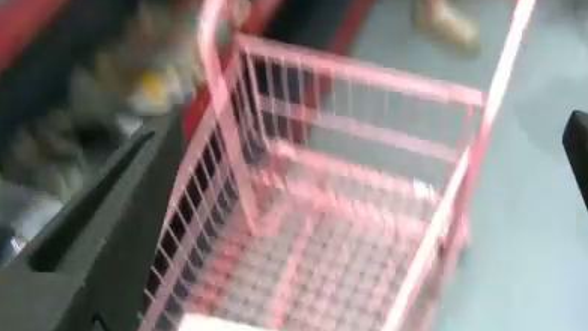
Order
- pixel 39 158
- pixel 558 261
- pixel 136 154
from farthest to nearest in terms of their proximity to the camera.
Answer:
pixel 558 261, pixel 39 158, pixel 136 154

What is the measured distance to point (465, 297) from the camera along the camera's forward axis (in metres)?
1.27

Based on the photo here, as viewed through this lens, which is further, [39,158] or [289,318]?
[289,318]

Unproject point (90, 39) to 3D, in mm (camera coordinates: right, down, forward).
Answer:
(-464, -288, 1146)

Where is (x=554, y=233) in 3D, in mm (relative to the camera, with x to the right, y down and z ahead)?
(710, 189, 1300)

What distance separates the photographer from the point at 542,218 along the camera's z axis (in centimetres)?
132.0

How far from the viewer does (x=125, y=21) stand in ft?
3.98

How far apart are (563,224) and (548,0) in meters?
0.80

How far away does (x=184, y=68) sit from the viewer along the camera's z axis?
1.10 meters

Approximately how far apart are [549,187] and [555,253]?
0.19 metres

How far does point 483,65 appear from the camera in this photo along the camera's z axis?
1.58 m

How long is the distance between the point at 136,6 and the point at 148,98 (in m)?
0.30

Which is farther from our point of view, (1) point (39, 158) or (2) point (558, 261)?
(2) point (558, 261)

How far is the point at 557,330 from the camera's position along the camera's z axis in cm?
120.1

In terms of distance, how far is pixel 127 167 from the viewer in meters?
0.10

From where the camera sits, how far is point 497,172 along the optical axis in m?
1.40

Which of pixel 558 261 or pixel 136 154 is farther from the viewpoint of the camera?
pixel 558 261

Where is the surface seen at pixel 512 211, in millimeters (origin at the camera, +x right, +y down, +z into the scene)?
(611, 131, 1346)

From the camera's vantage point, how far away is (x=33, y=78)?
41.47 inches

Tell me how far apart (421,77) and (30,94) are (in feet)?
3.65

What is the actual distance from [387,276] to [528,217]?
43.5 cm

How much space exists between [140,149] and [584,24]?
1811mm

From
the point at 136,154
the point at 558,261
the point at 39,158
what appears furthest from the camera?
the point at 558,261
